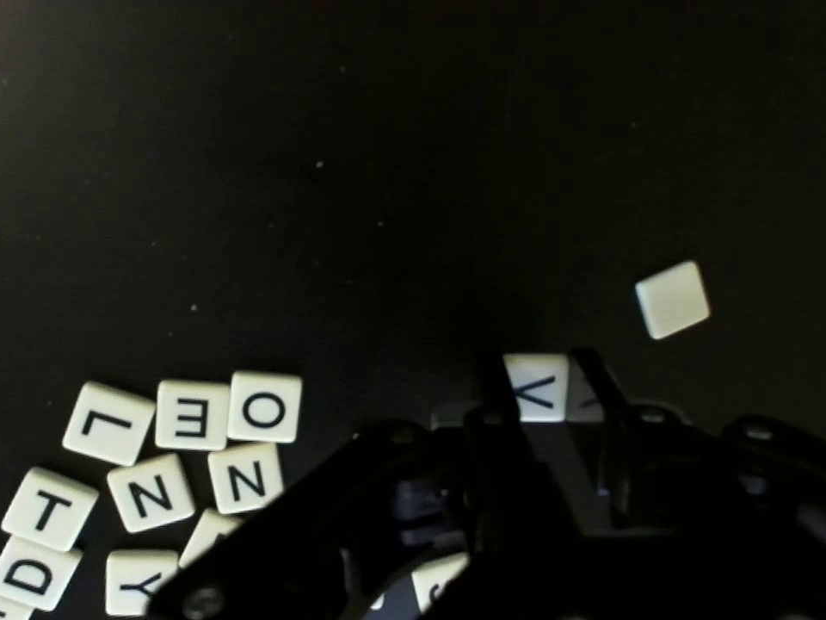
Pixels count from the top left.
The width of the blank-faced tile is 22 mm.
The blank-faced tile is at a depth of 193 mm.
